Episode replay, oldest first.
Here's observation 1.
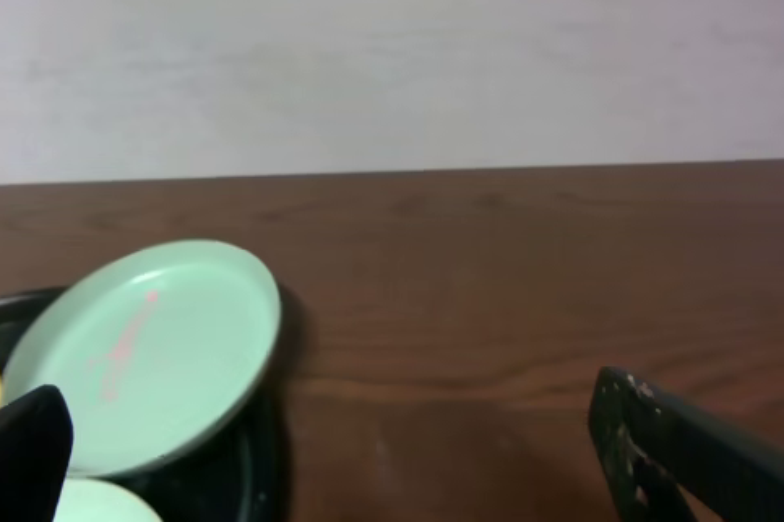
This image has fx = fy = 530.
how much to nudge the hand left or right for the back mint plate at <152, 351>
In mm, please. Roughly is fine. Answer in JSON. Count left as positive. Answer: {"left_mm": 112}
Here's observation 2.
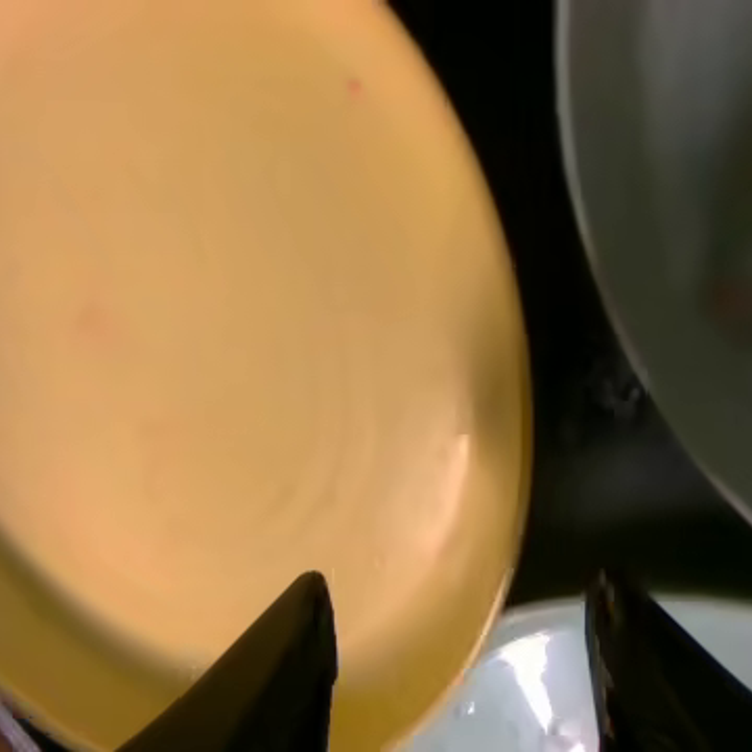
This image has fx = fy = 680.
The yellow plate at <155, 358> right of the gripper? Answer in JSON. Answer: {"result": false}
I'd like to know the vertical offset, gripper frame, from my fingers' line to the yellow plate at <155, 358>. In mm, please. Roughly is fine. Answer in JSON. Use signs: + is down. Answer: {"down_mm": -11}
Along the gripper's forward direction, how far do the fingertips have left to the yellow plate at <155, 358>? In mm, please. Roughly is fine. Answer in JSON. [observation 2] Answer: {"result_mm": 68}
